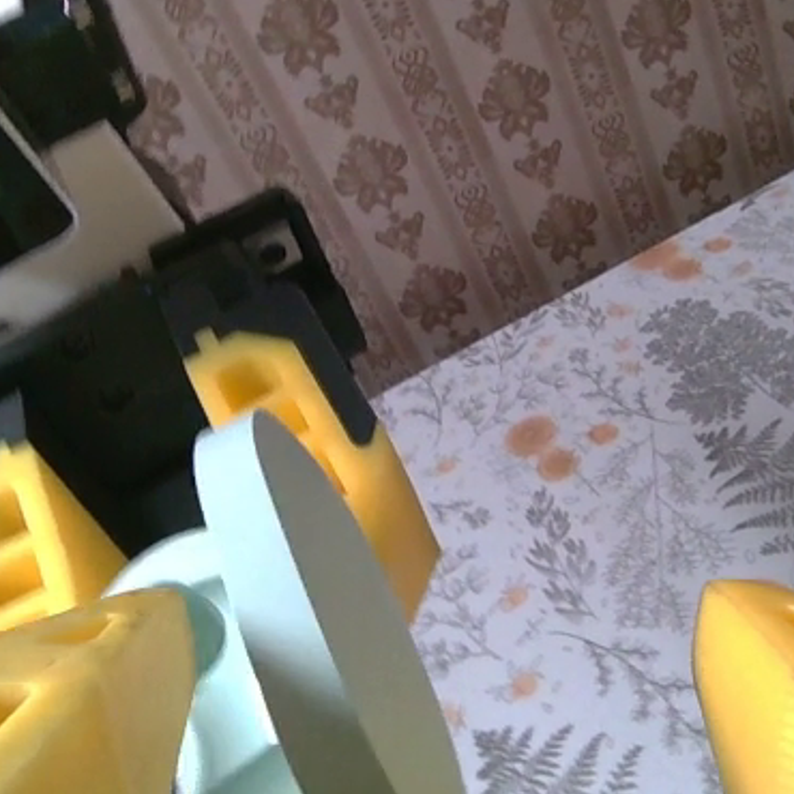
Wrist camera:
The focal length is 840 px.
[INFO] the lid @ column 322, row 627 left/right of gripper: left
